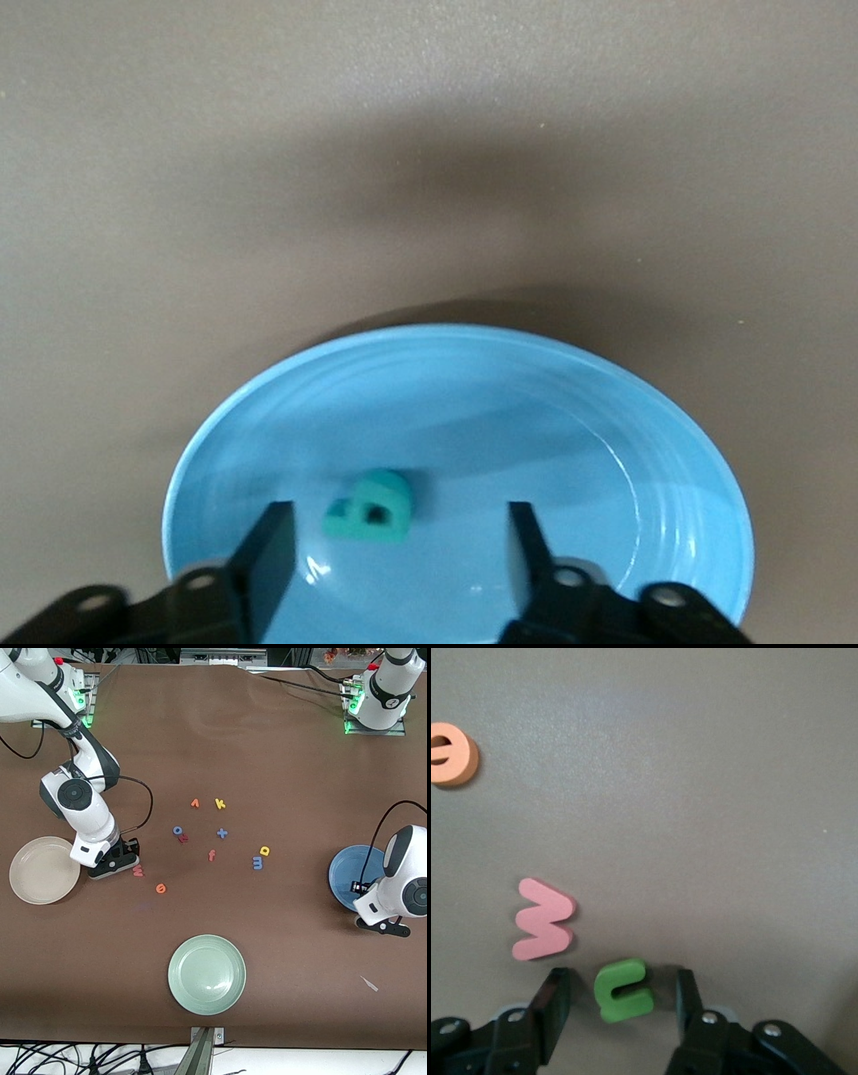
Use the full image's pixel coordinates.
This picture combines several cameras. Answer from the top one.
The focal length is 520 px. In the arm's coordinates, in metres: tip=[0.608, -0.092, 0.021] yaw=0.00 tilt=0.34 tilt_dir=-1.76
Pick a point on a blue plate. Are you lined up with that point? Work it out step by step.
Blue plate: at (644, 457)
Where the gripper would land: (407, 485)
Error right in the image ≈ 0.079 m
Error up in the image ≈ 0.014 m
Image right, in the arm's axes = (cos(yaw), sin(yaw)) = (cos(0.00), sin(0.00)) = (1.000, 0.000)
Image up, in the arm's axes = (-sin(yaw), cos(yaw)) = (0.000, 1.000)
Move = error right × image right + error up × image up = 0.079 × (1.000, 0.000) + 0.014 × (0.000, 1.000) = (0.079, 0.014) m
New position = tip + move = (0.608, -0.092) + (0.079, 0.014) = (0.687, -0.078) m
Distance to move = √(0.079² + 0.014²) = 0.080 m
Lined up (within 0.02 m)? 0.080 ≥ 0.02, so no
